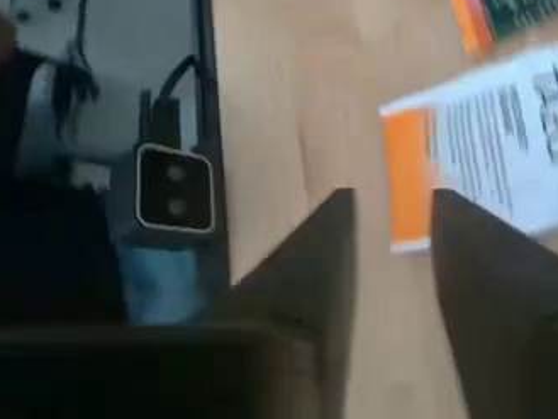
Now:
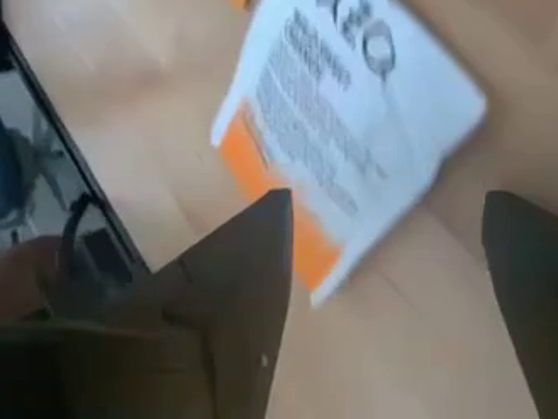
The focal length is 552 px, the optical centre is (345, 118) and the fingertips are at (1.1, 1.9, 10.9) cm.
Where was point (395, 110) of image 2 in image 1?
[547, 184]
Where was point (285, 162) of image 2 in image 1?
[446, 160]
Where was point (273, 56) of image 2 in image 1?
[480, 98]
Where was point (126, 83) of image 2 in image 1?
[314, 19]
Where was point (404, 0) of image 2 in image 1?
out of view
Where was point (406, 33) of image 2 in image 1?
out of view
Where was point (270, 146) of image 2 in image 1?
[439, 145]
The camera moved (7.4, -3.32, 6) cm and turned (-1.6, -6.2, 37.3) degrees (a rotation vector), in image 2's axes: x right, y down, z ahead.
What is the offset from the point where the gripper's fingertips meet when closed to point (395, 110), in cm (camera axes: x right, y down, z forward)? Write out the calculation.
In image 1: (547, 184)
Lens distortion: small
Corrected for the turn = (547, 184) rotated by (1.6, 6.2, -37.3) degrees = (608, 11)
Disparity in x = 608 - 395 = 213 px
Pixels from centre = 608 - 345 = 263 px
Depth = (focal length · move right - pixels from centre · move ahead) / disparity = (552 · 7.4 - 263 · 6) / 213 = (4084.8 - 1578) / 213 = 2506.8 / 213 = 11.8 cm
Right of the camera = (x - centre x) · depth / focal length = (395 - 345) · 11.8 / 552 = 1.1 cm
Down from the camera = (y - centre y) · depth / focal length = (110 - 118) · 11.8 / 552 = -0.2 cm
From the fingertips = (right, down, depth) - fingertips = (1.1, -0.2, 11.8) - (1.1, 1.9, 10.9) = (0.0, -2.1, 0.9) cm
Would closing now pinch that exact spot? maybe
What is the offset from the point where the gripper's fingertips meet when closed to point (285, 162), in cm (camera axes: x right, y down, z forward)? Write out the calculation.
In image 1: (446, 160)
Lens distortion: small
Corrected for the turn = (446, 160) rotated by (1.6, 6.2, -37.3) degrees = (505, 56)
Disparity in x = 505 - 285 = 220 px
Pixels from centre = 505 - 345 = 160 px
Depth = (focal length · move right - pixels from centre · move ahead) / disparity = (552 · 7.4 - 160 · 6) / 220 = (4084.8 - 960) / 220 = 3124.8 / 220 = 14.2 cm
Right of the camera = (x - centre x) · depth / focal length = (285 - 345) · 14.2 / 552 = -1.5 cm
Down from the camera = (y - centre y) · depth / focal length = (162 - 118) · 14.2 / 552 = 1.1 cm
From the fingertips = (right, down, depth) - fingertips = (-1.5, 1.1, 14.2) - (1.1, 1.9, 10.9) = (-2.6, -0.8, 3.3) cm
Would closing now pinch that exact spot? no
